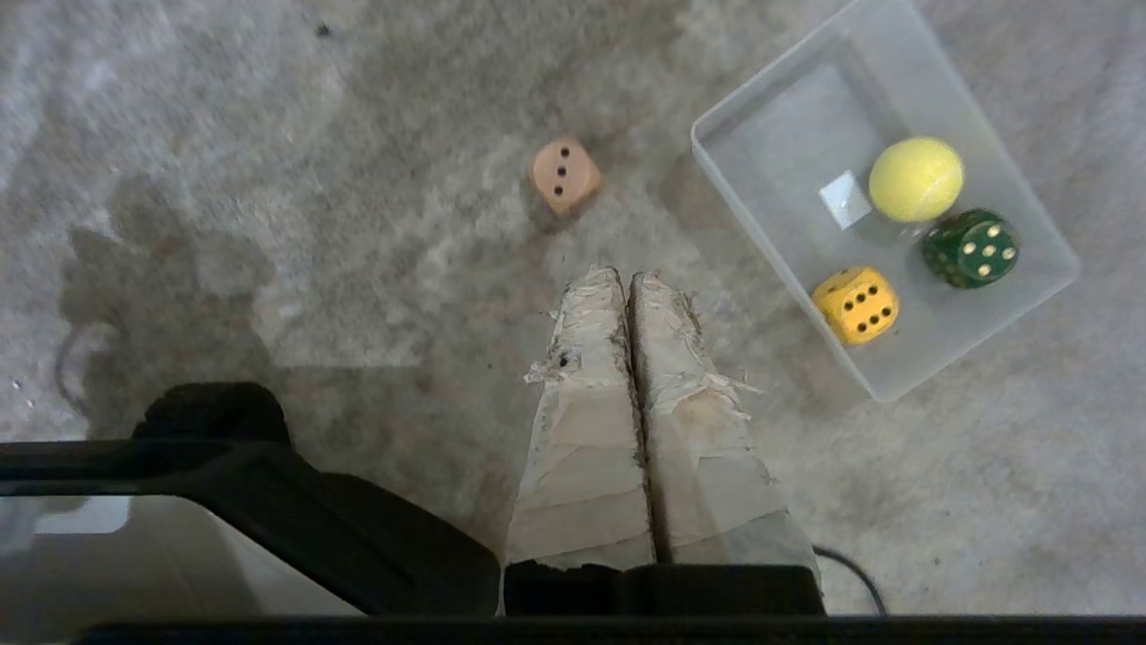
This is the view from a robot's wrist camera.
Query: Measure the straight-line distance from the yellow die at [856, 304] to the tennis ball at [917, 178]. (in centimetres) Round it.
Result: 10 centimetres.
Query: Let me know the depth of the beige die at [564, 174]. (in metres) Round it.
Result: 0.46 metres.
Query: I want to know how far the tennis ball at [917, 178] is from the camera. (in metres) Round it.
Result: 0.44 metres.
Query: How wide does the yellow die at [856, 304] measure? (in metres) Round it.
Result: 0.06 metres.
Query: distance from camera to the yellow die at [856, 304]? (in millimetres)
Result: 455 millimetres.
